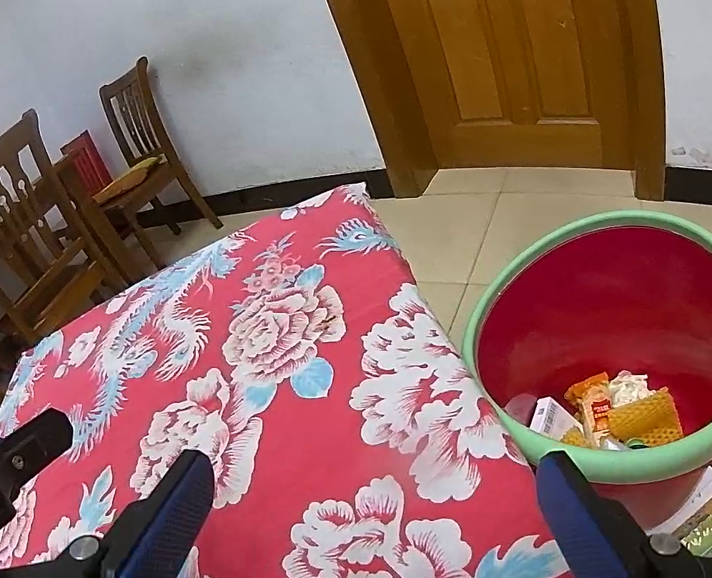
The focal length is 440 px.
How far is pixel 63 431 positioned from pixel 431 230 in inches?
53.49

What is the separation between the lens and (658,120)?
100.8 centimetres

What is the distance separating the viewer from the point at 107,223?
1418 millimetres

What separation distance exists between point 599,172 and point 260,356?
1491 millimetres

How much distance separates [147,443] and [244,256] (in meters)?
0.244

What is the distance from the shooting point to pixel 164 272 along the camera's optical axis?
1.786ft

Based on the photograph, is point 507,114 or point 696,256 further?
point 507,114

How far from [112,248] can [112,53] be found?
1.069m

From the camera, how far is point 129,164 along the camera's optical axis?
1956mm

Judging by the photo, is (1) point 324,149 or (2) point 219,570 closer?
(2) point 219,570

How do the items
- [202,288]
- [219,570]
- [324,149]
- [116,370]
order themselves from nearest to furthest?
[219,570]
[116,370]
[202,288]
[324,149]

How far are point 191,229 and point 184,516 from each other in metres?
2.283

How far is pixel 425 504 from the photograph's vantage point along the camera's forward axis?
207 mm

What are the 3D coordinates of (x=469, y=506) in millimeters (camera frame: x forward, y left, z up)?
(198, -57, -110)

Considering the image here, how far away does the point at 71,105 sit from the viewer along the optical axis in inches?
78.67

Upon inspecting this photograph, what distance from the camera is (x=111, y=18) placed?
60.22 inches

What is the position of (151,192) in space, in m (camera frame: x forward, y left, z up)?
(1.720, 0.880, 0.430)

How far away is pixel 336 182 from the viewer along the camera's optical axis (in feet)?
5.771

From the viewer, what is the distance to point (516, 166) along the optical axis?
5.152 ft

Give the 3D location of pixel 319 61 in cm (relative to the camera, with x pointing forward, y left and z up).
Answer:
(141.1, 13.5, 81.0)

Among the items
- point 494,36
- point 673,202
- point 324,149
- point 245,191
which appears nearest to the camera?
point 673,202

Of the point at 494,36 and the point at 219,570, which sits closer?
the point at 219,570

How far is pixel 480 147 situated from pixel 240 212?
117.2 cm
